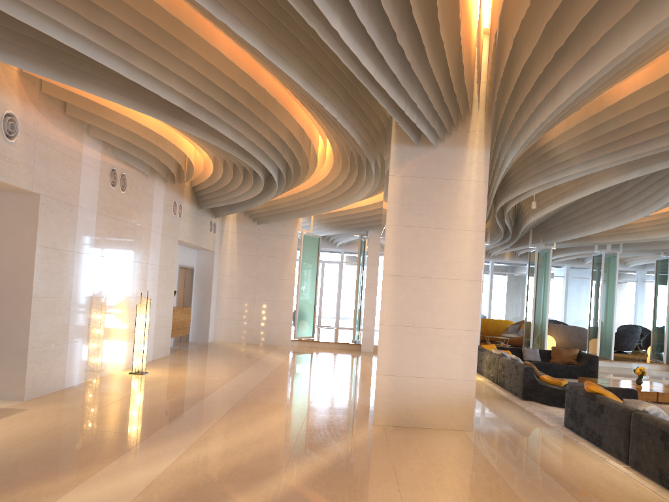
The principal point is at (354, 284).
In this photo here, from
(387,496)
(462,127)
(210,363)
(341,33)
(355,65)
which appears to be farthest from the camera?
(210,363)

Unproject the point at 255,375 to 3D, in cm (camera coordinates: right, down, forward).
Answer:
(-183, 169, 1074)

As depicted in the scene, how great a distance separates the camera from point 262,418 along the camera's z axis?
7.19 metres

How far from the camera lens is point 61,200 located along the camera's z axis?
7.80 metres

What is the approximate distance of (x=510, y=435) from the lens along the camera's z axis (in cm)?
712

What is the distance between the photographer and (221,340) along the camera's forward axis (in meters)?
17.1

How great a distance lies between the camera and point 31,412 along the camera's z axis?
666 cm

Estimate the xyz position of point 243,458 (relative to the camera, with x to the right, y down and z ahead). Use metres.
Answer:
(-1.04, 1.63, 5.42)

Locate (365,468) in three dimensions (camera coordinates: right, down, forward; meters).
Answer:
(0.10, 1.70, 5.36)

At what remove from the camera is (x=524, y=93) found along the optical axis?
5.82 meters

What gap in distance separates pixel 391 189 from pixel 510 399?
4646 millimetres

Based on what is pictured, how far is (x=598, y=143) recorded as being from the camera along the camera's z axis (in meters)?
7.33

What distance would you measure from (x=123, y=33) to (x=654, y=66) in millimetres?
5057

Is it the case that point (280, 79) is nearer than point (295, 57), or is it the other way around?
point (295, 57)

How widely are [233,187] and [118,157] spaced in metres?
3.08

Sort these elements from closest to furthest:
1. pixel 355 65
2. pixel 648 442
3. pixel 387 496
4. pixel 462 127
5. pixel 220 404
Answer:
pixel 387 496
pixel 355 65
pixel 648 442
pixel 462 127
pixel 220 404

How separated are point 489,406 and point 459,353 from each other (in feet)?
7.50

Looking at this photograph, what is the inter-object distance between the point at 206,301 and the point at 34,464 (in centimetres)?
1180

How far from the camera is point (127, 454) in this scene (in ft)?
17.4

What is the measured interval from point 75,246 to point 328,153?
505 cm

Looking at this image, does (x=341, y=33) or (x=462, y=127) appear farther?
(x=462, y=127)

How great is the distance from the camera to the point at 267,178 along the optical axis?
11.9m
